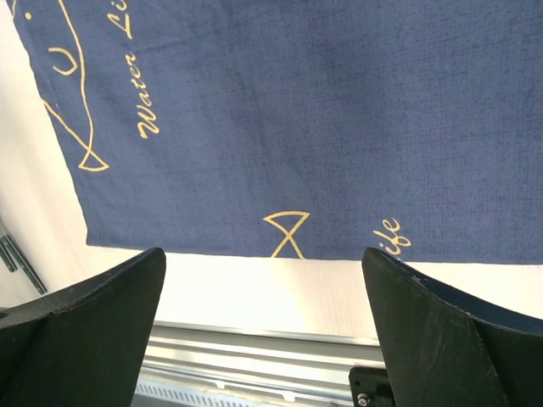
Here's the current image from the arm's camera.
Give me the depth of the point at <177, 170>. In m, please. Depth: 0.366 m.
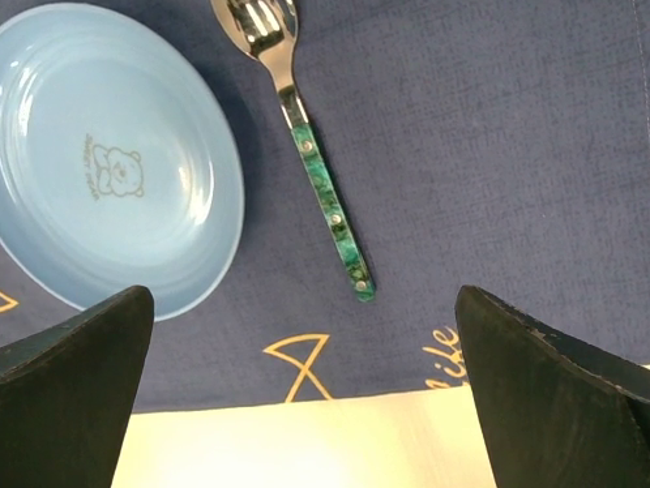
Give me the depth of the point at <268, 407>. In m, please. Depth: 0.385 m.
